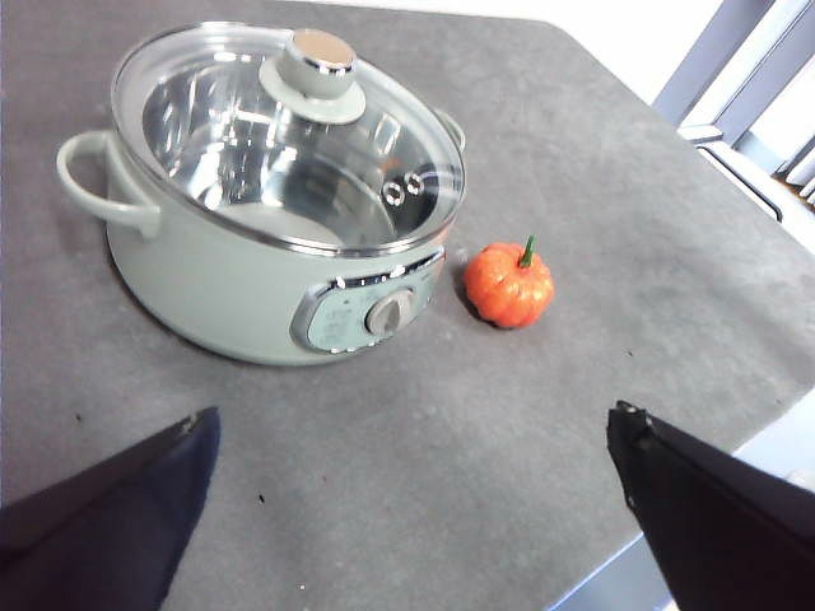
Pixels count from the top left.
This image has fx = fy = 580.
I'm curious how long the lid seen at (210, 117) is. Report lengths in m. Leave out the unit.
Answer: 0.240
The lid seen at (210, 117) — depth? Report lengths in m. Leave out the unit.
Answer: 0.442
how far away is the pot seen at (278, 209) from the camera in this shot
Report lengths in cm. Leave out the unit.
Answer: 53.2
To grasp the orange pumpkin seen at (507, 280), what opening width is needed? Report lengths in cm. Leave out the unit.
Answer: 7.9
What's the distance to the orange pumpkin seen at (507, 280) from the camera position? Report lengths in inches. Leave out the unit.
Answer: 20.6
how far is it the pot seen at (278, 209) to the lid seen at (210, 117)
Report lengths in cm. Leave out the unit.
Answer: 10.9
